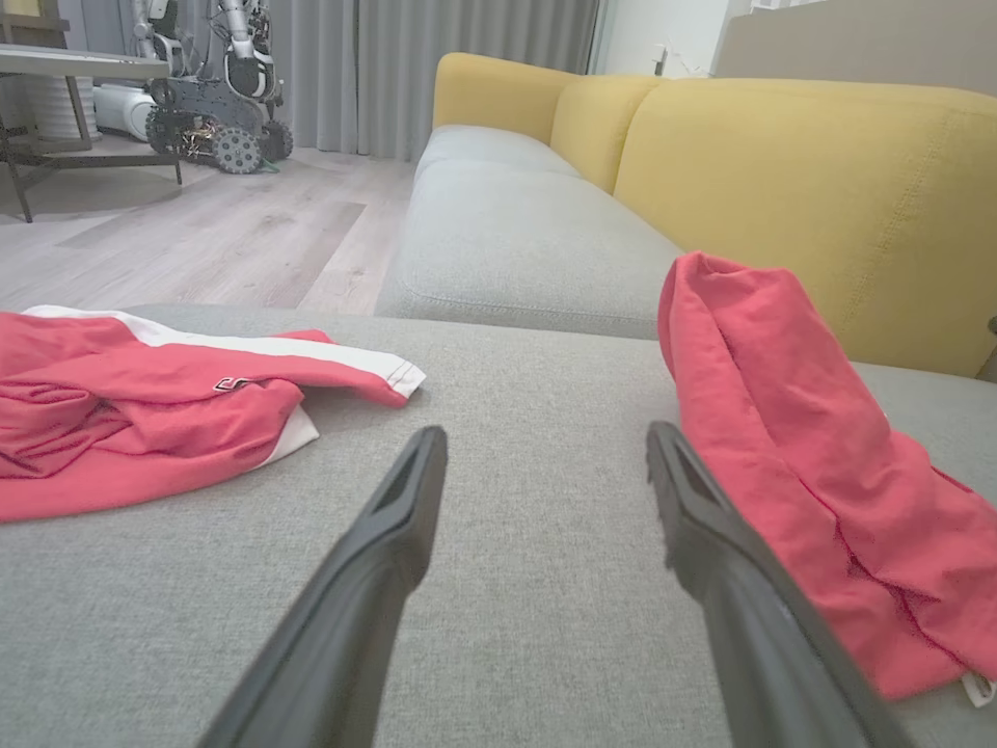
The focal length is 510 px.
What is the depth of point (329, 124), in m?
3.185
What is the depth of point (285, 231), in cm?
174.2
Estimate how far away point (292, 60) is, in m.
2.982
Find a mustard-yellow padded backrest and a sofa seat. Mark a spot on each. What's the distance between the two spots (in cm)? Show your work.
Mustard-yellow padded backrest: pixel (882, 188), depth ≈ 63.0 cm
Sofa seat: pixel (531, 252), depth ≈ 73.9 cm
Offset across the image ≈ 45.1 cm
Depth offset = 73.9 - 63.0 = 10.9 cm
Distance = √(offset across the image² + depth offset²) = √(45.1² + 10.9²) = 46.4 cm
